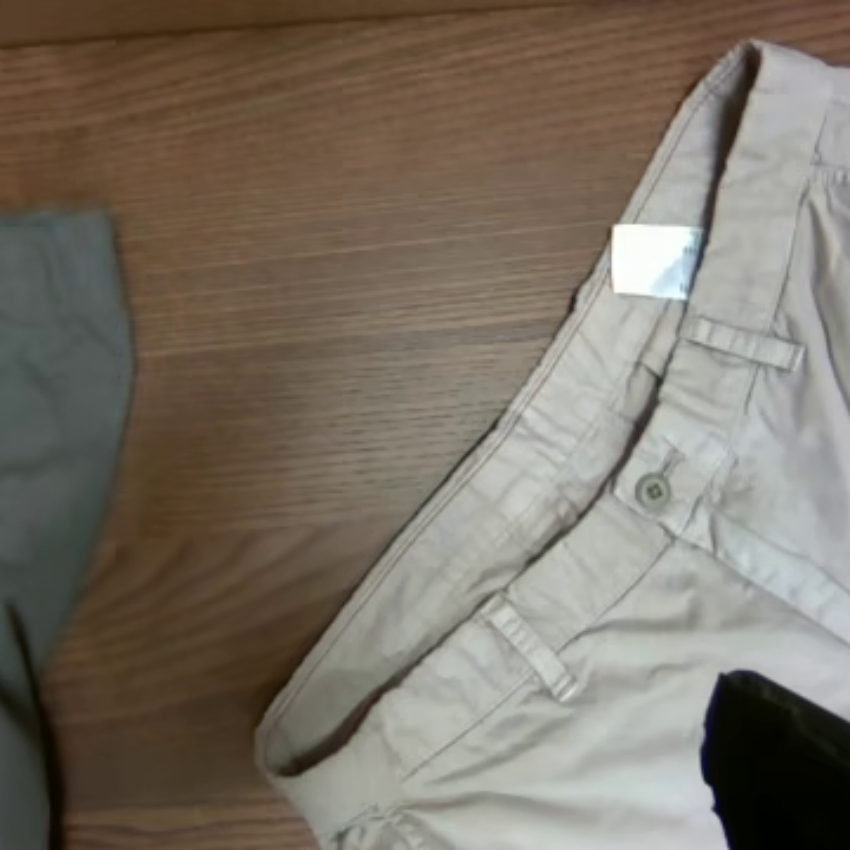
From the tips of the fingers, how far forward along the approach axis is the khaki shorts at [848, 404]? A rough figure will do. 244 mm.
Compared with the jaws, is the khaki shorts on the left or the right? Right.
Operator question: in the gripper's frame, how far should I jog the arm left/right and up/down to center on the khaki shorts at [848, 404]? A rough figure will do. Right by 228 mm, down by 71 mm.
